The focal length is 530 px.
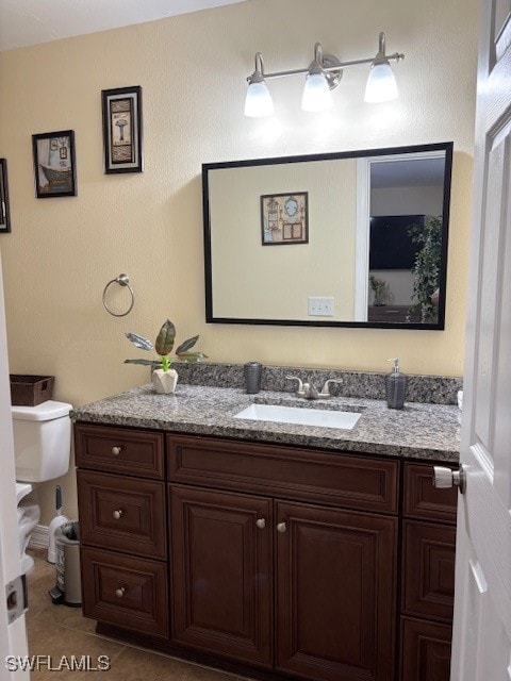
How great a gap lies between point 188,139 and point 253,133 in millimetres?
291

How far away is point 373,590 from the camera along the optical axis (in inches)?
61.3

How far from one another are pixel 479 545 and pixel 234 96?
187 cm

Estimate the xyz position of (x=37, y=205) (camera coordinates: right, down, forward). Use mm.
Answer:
(-1048, -648, 2561)

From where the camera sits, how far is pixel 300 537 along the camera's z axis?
5.35ft

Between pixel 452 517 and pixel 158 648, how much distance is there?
1208mm

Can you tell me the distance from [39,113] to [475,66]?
189cm

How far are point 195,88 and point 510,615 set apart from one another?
2.13 m

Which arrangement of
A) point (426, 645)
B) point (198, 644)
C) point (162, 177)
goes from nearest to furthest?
point (426, 645) < point (198, 644) < point (162, 177)

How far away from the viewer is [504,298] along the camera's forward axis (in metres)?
0.82

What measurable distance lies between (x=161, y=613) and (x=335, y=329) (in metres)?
1.22

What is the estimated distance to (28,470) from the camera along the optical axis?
8.02 ft

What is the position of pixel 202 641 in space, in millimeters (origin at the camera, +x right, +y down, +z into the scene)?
(-178, 1016, 1797)

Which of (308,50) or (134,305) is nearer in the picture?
(308,50)

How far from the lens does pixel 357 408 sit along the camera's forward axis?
1929 mm

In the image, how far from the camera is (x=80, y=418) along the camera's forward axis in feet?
6.09

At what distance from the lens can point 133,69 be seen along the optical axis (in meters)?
2.30

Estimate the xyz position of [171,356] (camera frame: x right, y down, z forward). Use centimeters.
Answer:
(-37, 7, 235)

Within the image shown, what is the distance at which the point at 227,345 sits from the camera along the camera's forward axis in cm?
229

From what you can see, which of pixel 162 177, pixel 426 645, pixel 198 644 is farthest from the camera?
pixel 162 177

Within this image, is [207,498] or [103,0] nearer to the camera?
[207,498]

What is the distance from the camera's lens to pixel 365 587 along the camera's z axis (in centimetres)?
157

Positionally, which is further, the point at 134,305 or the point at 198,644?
the point at 134,305
